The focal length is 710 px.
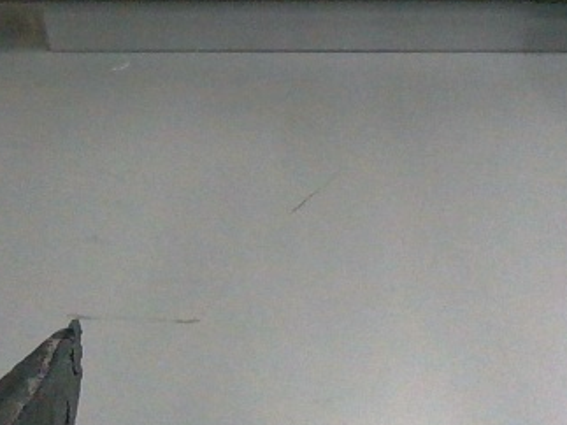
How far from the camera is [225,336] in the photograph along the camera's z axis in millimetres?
929

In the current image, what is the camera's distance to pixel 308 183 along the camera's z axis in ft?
4.165

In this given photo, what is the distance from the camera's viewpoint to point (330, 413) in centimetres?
82.6

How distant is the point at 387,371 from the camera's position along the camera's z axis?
877mm

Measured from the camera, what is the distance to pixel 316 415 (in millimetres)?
824

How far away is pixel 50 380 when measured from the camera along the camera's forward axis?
8.8cm
